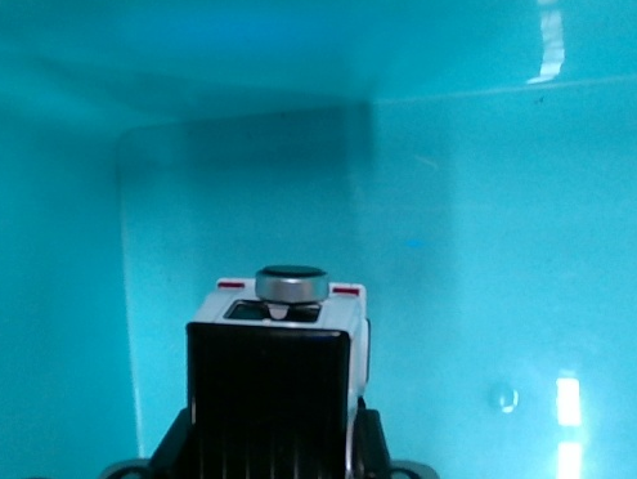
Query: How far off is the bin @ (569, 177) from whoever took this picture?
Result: About 197mm.
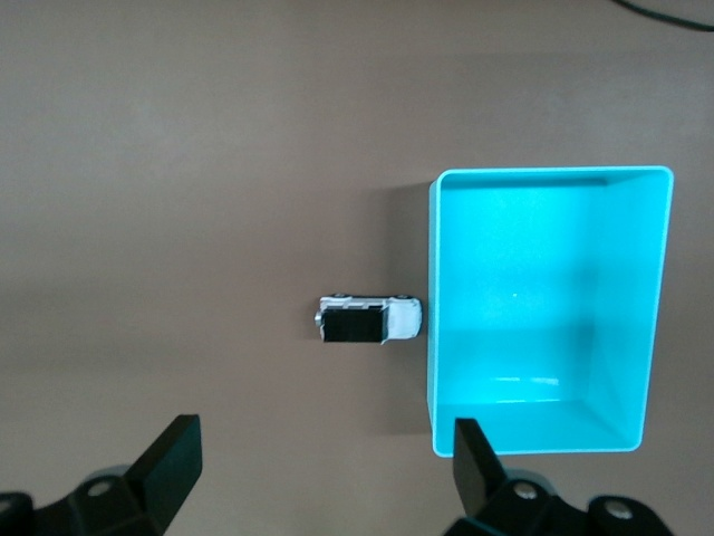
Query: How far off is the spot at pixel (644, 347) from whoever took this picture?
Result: About 422mm.
